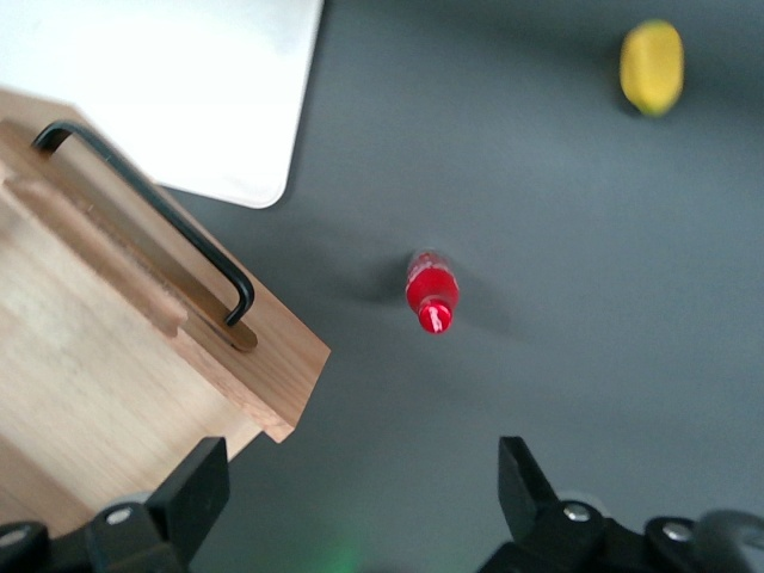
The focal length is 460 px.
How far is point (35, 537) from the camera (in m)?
0.092
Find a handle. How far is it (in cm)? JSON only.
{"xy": [56, 131], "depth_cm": 28.2}
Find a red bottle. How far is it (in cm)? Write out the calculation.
Location: (431, 285)
Edges: (408, 304), (455, 280)
Span in the image = √((455 − 408)² + (304 − 280)²) = 53 px
Actual span ≈ 5.2 cm
Depth = focal length × actual span ÷ span in the image = 460 × 5.2 ÷ 53 = 45.1 cm
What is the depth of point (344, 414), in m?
0.618
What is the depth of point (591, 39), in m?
0.498
